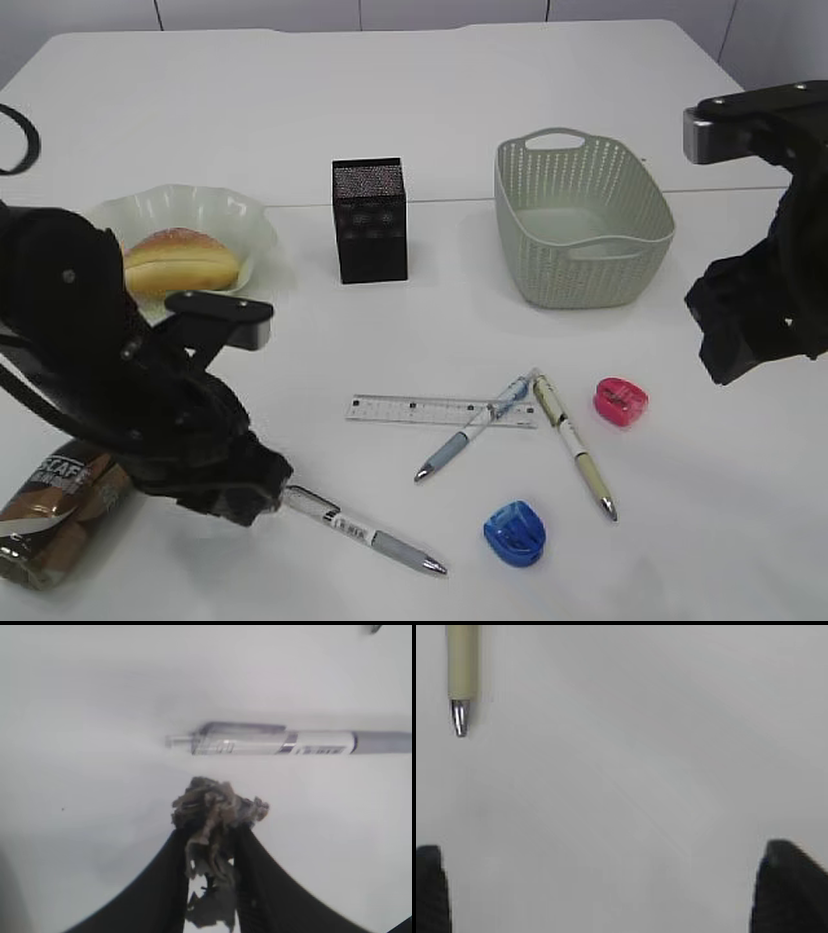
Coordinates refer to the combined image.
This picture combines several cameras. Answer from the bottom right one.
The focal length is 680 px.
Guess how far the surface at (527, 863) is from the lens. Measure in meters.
0.298 meters
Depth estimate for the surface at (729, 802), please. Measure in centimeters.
29.8 centimeters
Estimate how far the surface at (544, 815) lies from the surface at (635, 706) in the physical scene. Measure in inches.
2.4 inches
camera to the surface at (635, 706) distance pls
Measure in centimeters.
28.7 centimeters
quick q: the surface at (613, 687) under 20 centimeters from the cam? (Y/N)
N
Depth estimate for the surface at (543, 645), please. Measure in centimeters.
28.0 centimeters
